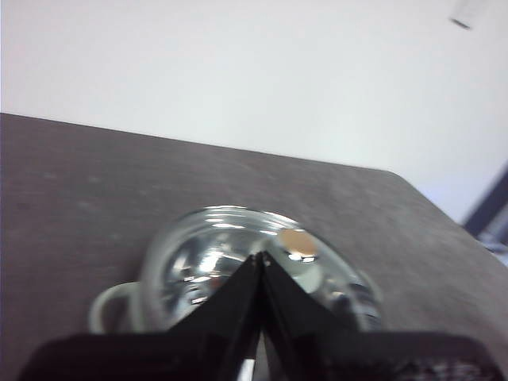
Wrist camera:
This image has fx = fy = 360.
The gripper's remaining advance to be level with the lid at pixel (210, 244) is 22 centimetres.
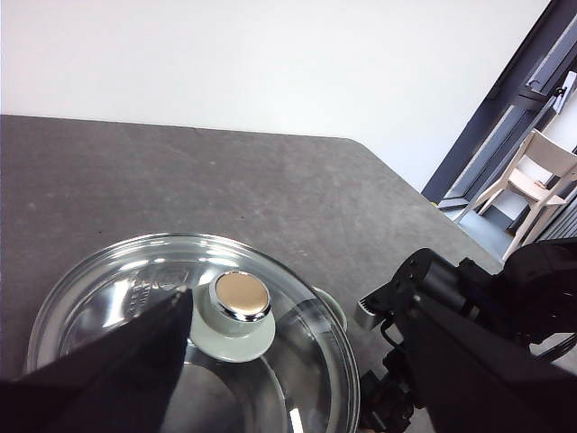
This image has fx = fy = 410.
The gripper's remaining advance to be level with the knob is 13 centimetres.
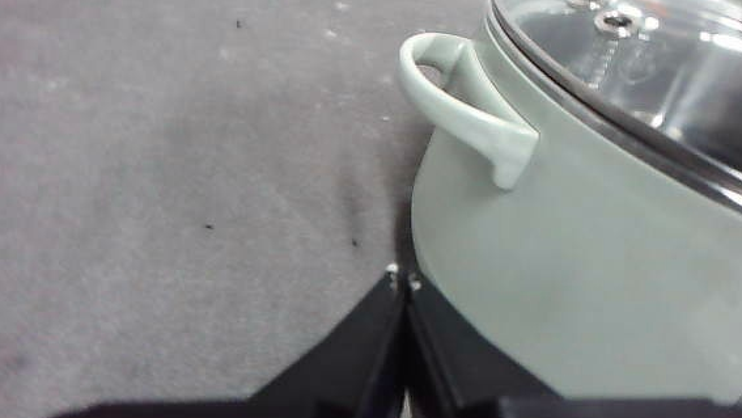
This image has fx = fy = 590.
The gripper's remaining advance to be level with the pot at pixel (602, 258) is 5 centimetres.
